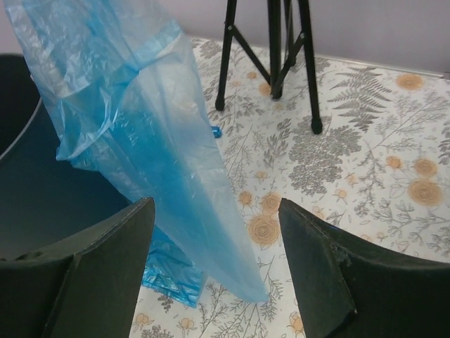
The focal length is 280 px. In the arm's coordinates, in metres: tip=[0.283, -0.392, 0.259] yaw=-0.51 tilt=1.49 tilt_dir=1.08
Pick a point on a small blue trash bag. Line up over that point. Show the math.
Small blue trash bag: pixel (111, 63)
Spot straight below the gripper: (252, 294)
Gap right in the picture ≈ -0.065 m
Gap up in the picture ≈ 0.089 m
Picture right, in the arm's axes = (cos(yaw), sin(yaw)) = (cos(-0.51), sin(-0.51)) = (0.873, -0.488)
Picture up, in the arm's axes = (-sin(yaw), cos(yaw)) = (0.488, 0.873)
Move = gap right × picture right + gap up × picture up = -0.065 × (0.873, -0.488) + 0.089 × (0.488, 0.873) = (-0.013, 0.109) m
Goal = tip + move = (0.283, -0.392) + (-0.013, 0.109) = (0.270, -0.283) m
Distance to move = √((-0.013)² + 0.109²) = 0.110 m
Lined up before the move (within 0.02 m)? 0.110 ≥ 0.02, so no
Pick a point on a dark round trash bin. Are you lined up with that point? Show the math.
Dark round trash bin: pixel (52, 200)
Spot straight below the gripper: (252, 294)
Gap right in the picture ≈ -0.158 m
Gap up in the picture ≈ 0.045 m
Picture right, in the arm's axes = (cos(yaw), sin(yaw)) = (cos(-0.51), sin(-0.51)) = (0.873, -0.488)
Picture up, in the arm's axes = (-sin(yaw), cos(yaw)) = (0.488, 0.873)
Move = gap right × picture right + gap up × picture up = -0.158 × (0.873, -0.488) + 0.045 × (0.488, 0.873) = (-0.116, 0.116) m
Goal = tip + move = (0.283, -0.392) + (-0.116, 0.116) = (0.167, -0.276) m
Distance to move = √((-0.116)² + 0.116²) = 0.164 m
Lined up (within 0.02 m)? 0.164 ≥ 0.02, so no
